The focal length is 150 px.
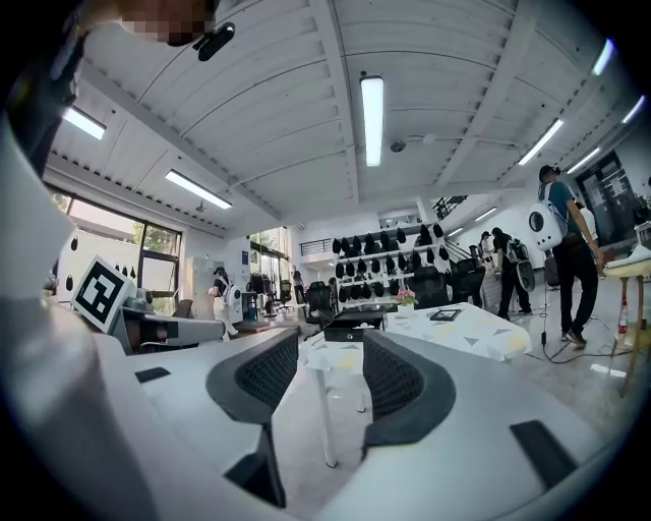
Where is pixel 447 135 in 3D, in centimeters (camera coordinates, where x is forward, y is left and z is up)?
(155.8, -174.6, 175.5)

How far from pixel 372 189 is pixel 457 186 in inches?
78.32

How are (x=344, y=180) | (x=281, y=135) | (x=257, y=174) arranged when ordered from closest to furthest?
(x=281, y=135) < (x=257, y=174) < (x=344, y=180)

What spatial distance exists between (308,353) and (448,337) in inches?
19.52

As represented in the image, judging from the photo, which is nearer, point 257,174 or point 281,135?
point 281,135

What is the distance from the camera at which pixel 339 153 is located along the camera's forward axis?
2.02 meters

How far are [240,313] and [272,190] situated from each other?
322.0 cm

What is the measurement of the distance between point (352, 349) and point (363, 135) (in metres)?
2.32

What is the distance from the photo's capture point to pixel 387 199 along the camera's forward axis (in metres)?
3.07

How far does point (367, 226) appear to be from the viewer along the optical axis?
553.8cm

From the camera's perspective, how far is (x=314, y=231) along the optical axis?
19.307 ft

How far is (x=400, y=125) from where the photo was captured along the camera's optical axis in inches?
60.17

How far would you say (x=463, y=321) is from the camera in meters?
0.49

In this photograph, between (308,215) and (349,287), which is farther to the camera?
(308,215)

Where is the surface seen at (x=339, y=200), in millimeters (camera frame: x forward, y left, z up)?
(3349, -283, 1249)

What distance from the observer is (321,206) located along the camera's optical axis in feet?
11.29

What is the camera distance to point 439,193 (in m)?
2.78

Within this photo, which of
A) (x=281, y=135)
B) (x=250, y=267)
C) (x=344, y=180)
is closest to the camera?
(x=281, y=135)

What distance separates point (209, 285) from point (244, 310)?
1561 mm

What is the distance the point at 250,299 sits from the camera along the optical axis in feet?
15.28

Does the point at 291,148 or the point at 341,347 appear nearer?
the point at 341,347

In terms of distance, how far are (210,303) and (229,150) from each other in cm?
316.3

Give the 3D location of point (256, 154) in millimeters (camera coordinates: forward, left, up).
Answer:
(1813, 965, 1421)
